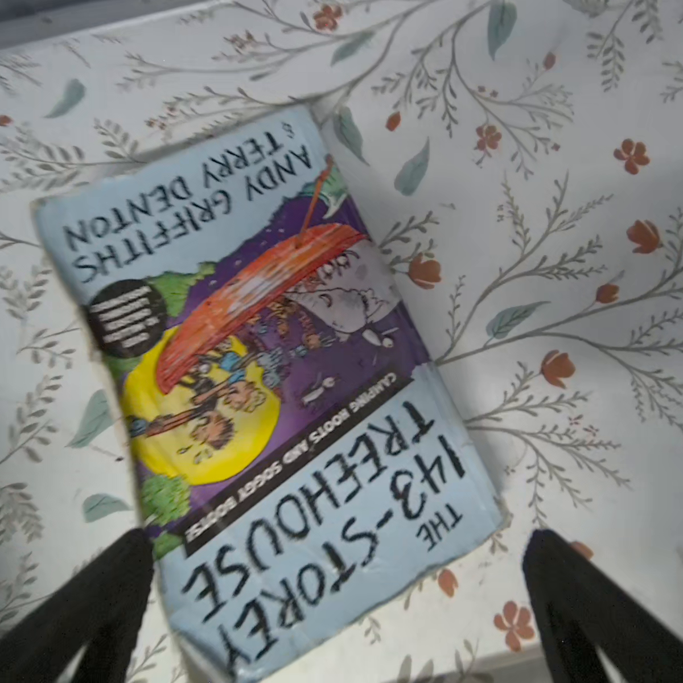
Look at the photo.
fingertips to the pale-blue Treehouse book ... 3.2 inches.
